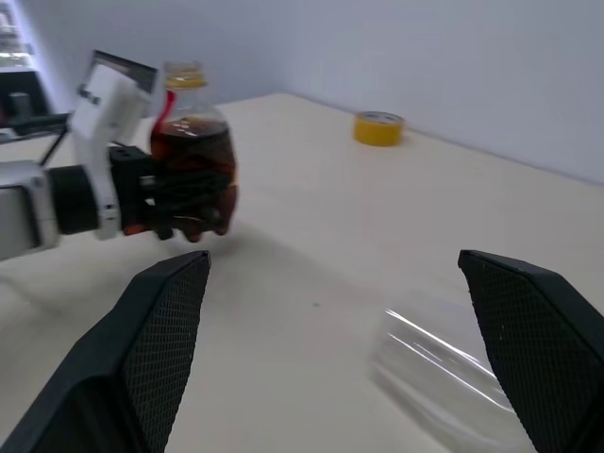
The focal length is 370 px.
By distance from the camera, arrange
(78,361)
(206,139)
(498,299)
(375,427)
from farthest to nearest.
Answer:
(206,139), (375,427), (498,299), (78,361)

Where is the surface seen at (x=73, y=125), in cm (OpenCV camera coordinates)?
(-15.3, -6.8, 25.4)

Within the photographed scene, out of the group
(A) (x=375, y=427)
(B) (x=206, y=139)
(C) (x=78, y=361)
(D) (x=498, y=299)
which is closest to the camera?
(C) (x=78, y=361)

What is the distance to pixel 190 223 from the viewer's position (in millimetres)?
305

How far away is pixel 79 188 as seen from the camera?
0.823 feet

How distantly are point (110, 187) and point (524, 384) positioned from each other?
261mm

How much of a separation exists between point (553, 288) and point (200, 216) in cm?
26.8

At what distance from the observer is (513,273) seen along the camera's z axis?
3.12 inches

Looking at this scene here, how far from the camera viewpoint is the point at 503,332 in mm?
83

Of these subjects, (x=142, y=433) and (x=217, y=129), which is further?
(x=217, y=129)

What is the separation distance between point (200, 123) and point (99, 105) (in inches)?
2.82

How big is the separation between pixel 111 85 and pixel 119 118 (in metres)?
0.021

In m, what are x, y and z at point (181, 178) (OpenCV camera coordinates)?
(-0.088, -0.036, 0.288)

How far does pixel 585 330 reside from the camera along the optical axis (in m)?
0.062

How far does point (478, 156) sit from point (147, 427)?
2.175ft

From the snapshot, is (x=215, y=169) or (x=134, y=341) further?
(x=215, y=169)

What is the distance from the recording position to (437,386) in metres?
0.247

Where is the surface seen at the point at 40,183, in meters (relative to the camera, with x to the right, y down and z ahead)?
(-0.161, -0.027, 0.233)

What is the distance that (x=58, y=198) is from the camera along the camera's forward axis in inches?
9.64

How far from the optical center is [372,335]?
0.280m

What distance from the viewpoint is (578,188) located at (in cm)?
53.2

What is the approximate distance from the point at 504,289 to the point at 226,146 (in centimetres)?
25.7

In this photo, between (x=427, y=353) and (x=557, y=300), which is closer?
(x=557, y=300)
